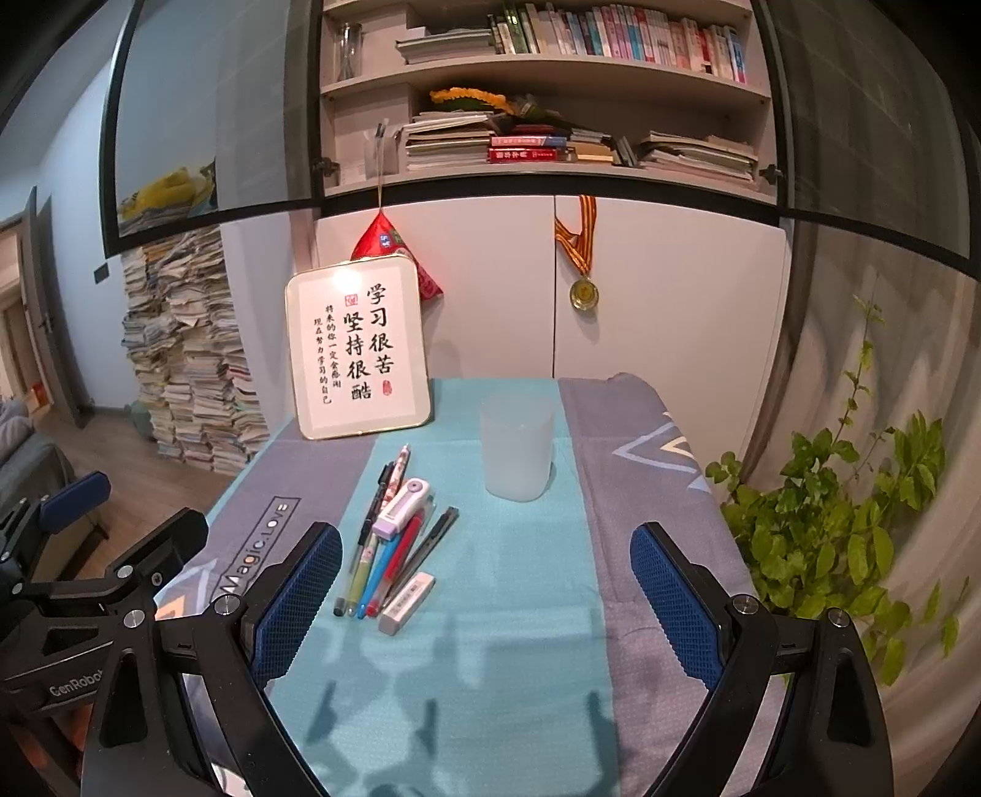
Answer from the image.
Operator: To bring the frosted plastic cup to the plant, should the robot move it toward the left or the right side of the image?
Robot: Right
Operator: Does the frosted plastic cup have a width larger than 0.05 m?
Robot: Yes
